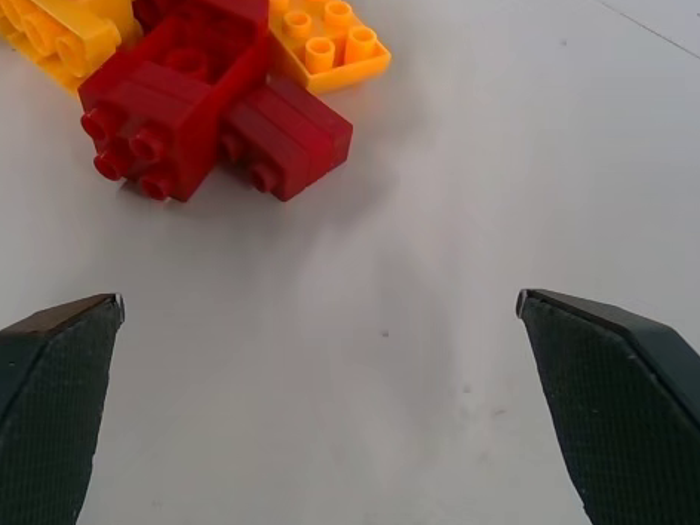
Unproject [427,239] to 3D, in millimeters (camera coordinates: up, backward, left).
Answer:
(7, -178, -23)

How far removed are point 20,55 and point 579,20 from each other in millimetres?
219

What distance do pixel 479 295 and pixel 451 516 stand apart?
0.200 feet

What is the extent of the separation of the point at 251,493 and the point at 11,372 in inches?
3.17

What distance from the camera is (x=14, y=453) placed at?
0.195ft

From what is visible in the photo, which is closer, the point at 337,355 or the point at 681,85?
the point at 337,355

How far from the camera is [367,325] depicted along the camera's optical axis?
0.524 feet

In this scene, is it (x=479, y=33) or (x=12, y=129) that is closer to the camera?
(x=12, y=129)

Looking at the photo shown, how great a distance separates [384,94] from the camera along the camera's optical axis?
0.209 metres

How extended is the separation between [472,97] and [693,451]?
0.169 metres

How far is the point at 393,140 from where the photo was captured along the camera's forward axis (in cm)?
19.7

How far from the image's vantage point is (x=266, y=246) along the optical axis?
16.7 centimetres

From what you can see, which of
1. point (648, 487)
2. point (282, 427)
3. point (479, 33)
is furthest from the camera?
point (479, 33)

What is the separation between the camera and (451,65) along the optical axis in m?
0.223

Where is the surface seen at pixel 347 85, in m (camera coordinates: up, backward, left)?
(0.061, -0.203, 0.001)

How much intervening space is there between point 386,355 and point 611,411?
8.2cm

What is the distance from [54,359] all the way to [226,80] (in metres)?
0.110

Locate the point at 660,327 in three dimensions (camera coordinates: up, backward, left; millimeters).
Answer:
(-8, -80, -40)

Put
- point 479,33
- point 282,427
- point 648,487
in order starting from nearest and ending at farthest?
point 648,487, point 282,427, point 479,33

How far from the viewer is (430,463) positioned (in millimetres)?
143

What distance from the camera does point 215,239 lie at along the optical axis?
165 millimetres

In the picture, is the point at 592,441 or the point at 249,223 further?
the point at 249,223

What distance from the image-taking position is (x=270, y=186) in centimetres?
16.9
